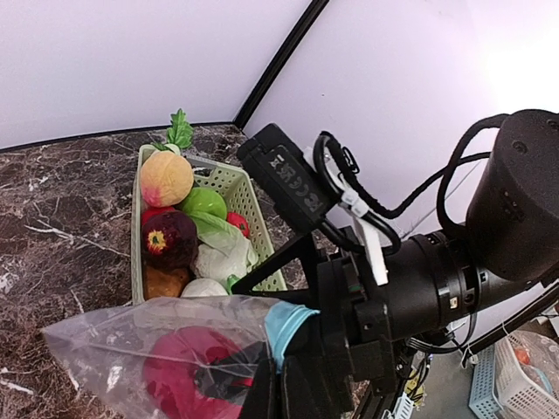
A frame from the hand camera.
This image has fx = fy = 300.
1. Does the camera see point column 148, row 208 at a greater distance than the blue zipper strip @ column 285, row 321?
Yes.
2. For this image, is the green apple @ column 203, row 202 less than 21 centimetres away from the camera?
No.
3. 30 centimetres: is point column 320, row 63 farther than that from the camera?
Yes.
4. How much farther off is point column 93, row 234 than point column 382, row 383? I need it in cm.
26.7 centimetres.
